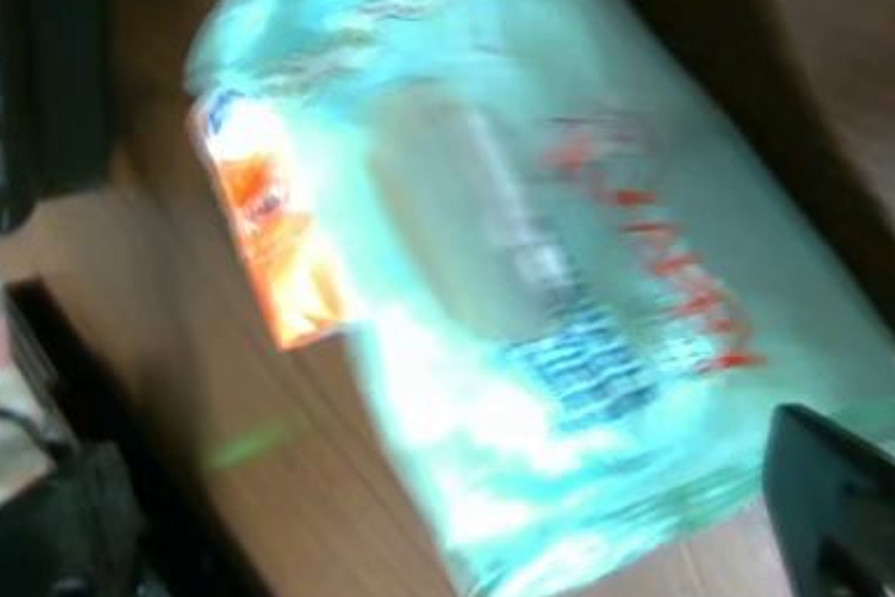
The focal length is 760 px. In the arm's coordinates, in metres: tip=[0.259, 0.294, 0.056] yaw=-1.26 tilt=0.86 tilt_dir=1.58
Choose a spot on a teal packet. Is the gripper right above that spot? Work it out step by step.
Teal packet: at (548, 241)
Spot straight below the gripper: (525, 441)
Offset right in the image ≈ -0.003 m
Offset up in the image ≈ 0.027 m
Image right, in the arm's axes = (cos(yaw), sin(yaw)) = (cos(-1.26), sin(-1.26)) = (0.306, -0.952)
Image up, in the arm's axes = (-sin(yaw), cos(yaw)) = (0.952, 0.306)
Move = offset right × image right + offset up × image up = -0.003 × (0.306, -0.952) + 0.027 × (0.952, 0.306) = (0.025, 0.011) m
Goal = tip + move = (0.259, 0.294) + (0.025, 0.011) = (0.284, 0.305) m
Length of the move = √(0.025² + 0.011²) = 0.027 m
Lined up (within 0.02 m)? 0.027 ≥ 0.02, so no
